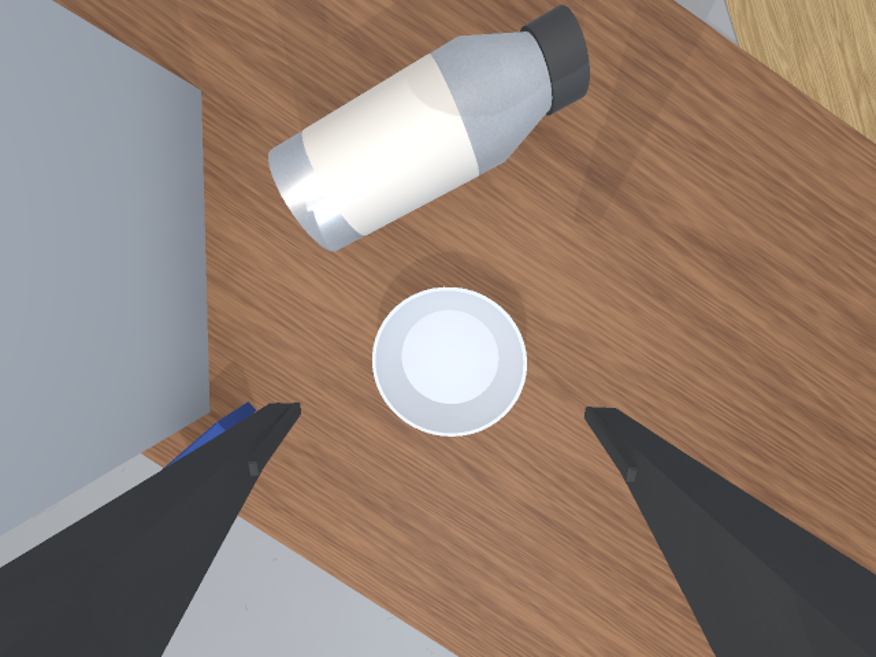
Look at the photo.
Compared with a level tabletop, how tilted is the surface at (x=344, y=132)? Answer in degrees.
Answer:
roughly 19 degrees
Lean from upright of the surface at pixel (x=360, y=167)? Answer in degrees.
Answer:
roughly 75 degrees
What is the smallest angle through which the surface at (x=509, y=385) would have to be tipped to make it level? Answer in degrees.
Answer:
roughly 48 degrees
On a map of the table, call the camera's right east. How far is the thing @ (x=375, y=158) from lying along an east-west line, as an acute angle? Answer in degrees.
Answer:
roughly 26 degrees
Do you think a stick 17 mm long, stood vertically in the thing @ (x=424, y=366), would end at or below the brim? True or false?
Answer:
false
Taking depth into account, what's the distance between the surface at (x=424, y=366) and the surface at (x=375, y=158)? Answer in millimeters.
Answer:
roughly 96 mm
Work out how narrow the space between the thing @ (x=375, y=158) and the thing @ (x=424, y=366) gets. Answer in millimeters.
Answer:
roughly 32 mm
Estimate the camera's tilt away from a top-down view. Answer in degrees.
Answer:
roughly 13 degrees
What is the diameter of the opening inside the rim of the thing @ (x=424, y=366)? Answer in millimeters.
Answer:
roughly 68 mm
